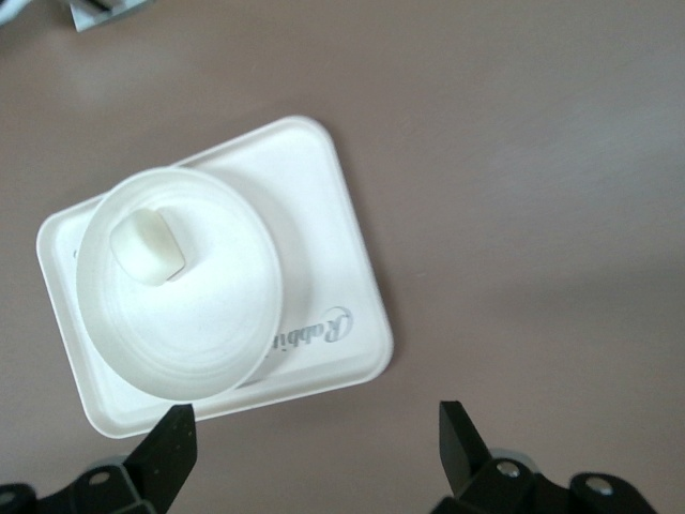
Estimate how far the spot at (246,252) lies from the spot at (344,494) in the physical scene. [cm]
22.2 cm.

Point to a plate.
(204,321)

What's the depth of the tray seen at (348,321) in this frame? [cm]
33.2 cm.

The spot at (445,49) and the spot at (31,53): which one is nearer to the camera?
The spot at (445,49).

